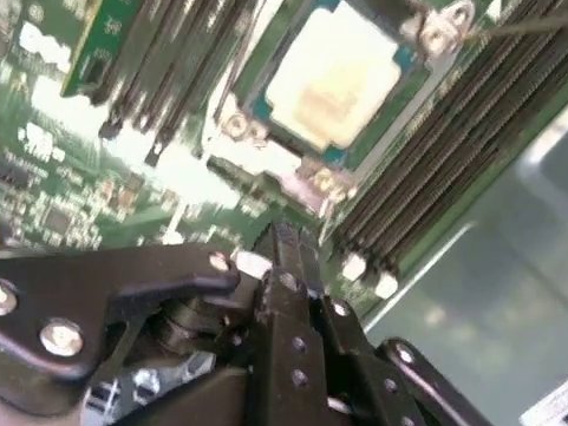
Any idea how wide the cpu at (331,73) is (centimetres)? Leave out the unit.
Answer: 4.3
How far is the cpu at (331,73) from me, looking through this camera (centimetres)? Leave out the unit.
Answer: 18.3
